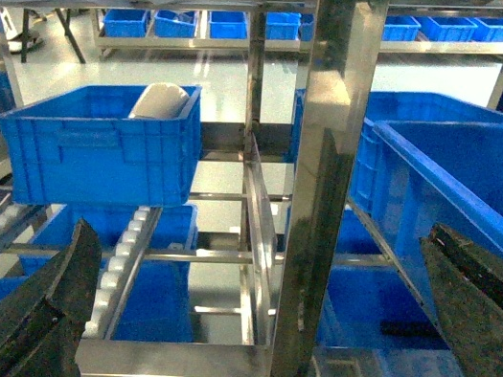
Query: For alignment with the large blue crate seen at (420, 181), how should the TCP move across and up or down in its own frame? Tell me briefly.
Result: Move 230 millimeters to the right and 202 millimeters down.
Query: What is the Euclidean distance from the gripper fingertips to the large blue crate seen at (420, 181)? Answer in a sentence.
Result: Right now, the large blue crate seen at (420, 181) is 444 millimeters from the gripper tips.
